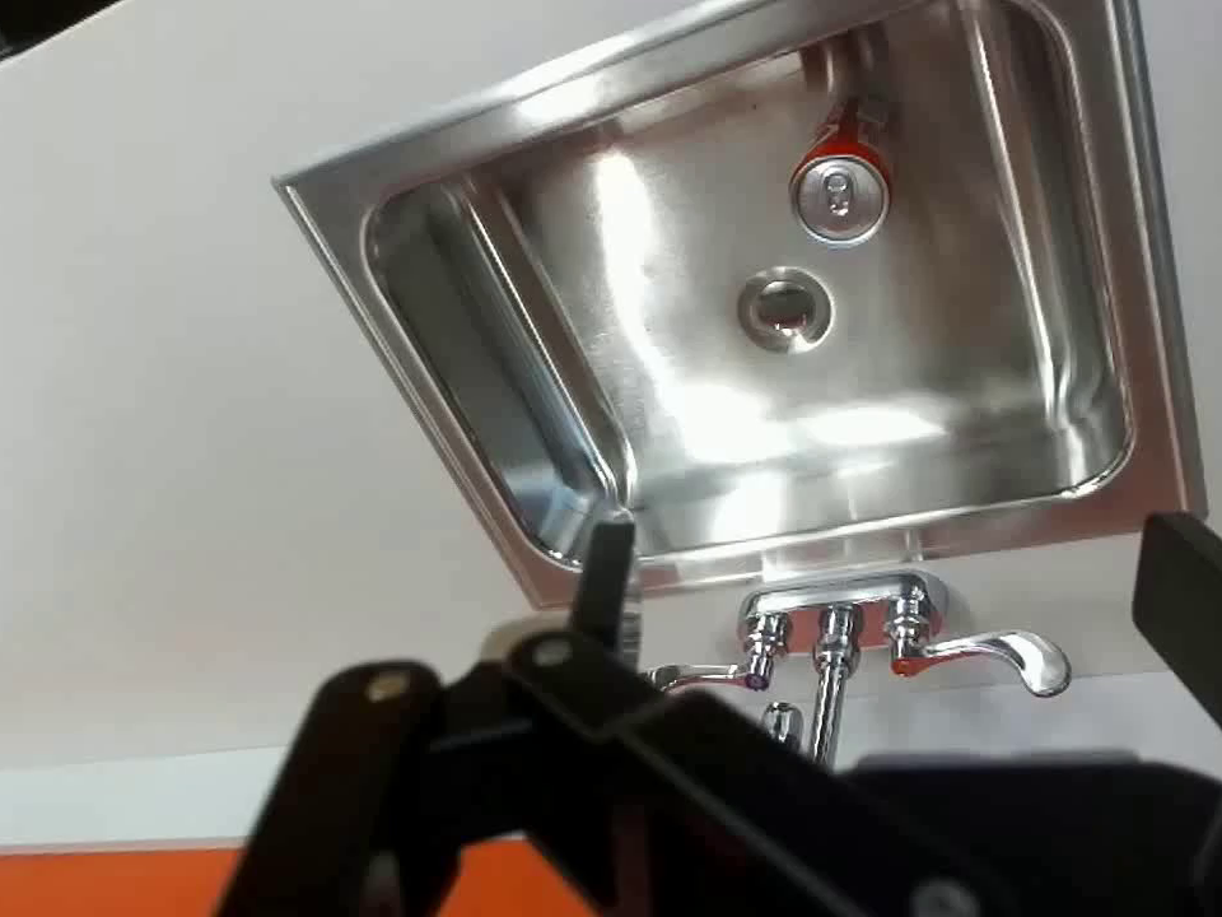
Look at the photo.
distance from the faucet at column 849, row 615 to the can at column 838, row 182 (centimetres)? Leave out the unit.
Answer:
29.2
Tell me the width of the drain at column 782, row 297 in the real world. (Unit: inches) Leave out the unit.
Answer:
2.5
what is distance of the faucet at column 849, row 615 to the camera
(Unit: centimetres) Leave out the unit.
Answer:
64.1
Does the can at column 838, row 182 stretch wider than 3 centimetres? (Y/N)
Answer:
Y
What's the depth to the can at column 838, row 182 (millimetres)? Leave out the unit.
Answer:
500
